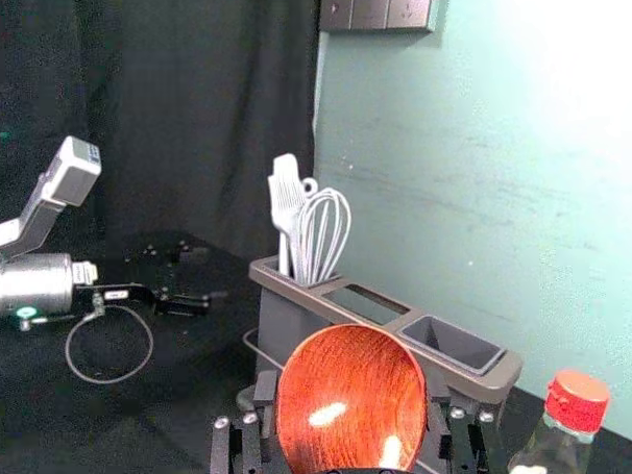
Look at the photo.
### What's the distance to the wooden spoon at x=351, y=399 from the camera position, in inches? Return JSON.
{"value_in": 6.5}

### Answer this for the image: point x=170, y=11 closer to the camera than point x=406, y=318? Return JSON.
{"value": false}

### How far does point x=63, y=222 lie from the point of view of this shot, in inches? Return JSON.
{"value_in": 30.6}

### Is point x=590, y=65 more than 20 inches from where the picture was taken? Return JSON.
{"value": true}

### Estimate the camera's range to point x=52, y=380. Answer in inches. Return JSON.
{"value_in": 16.9}

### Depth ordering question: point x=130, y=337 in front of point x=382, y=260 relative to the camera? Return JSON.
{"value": true}

